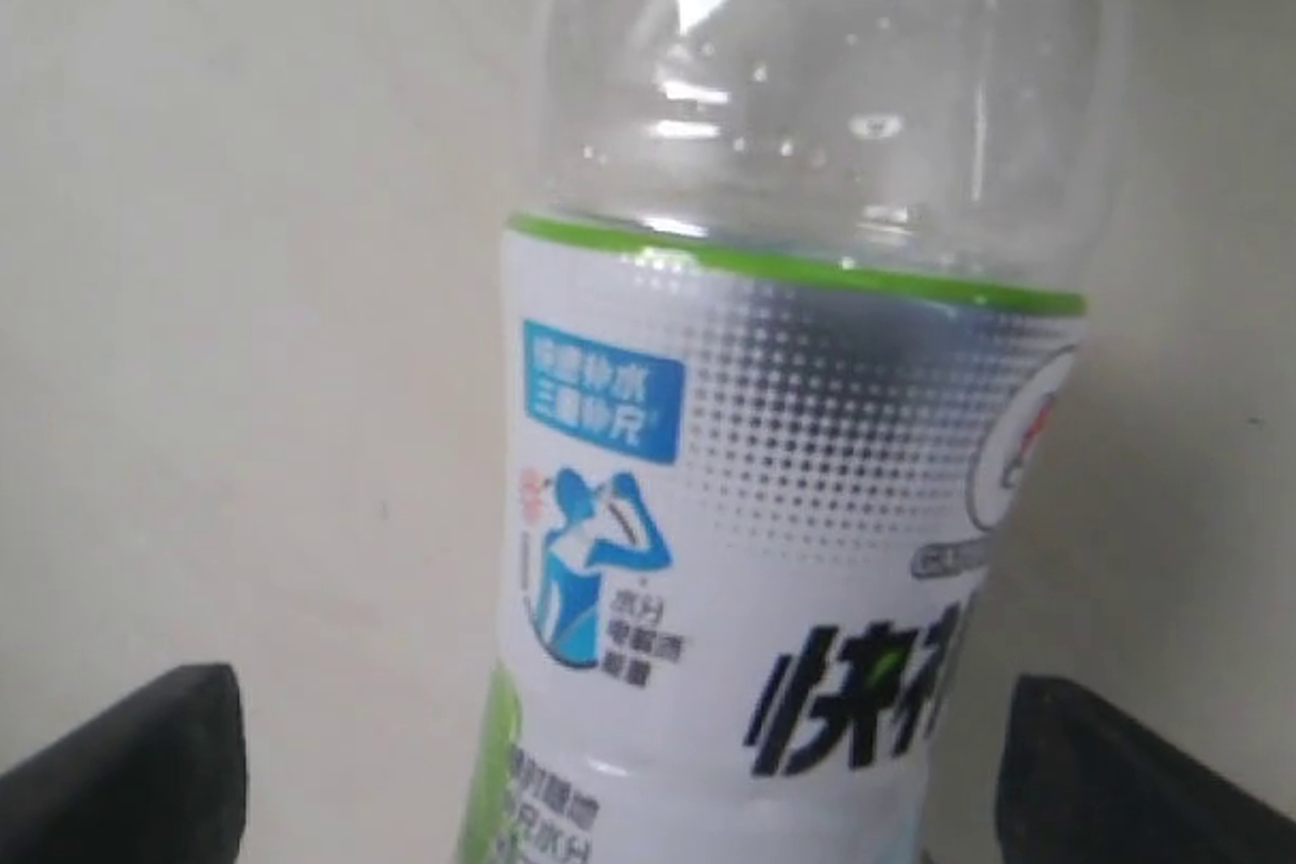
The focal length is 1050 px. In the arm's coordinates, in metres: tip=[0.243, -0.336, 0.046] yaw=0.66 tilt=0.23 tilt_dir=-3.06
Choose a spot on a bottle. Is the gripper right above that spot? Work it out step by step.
Bottle: pixel (796, 251)
Spot straight below the gripper: (639, 746)
Offset right in the picture ≈ 0.015 m
Offset up in the picture ≈ 0.055 m
Picture right, in the arm's axes = (cos(yaw), sin(yaw)) = (cos(0.66), sin(0.66)) = (0.790, 0.613)
Picture up, in the arm's axes = (-sin(yaw), cos(yaw)) = (-0.613, 0.790)
Move = offset right × picture right + offset up × picture up = 0.015 × (0.790, 0.613) + 0.055 × (-0.613, 0.790) = (-0.022, 0.053) m
Target = tip + move = (0.243, -0.336) + (-0.022, 0.053) = (0.221, -0.283) m
Distance to move = √((-0.022)² + 0.053²) = 0.057 m
Lined up (within 0.02 m)? 0.057 ≥ 0.02, so no
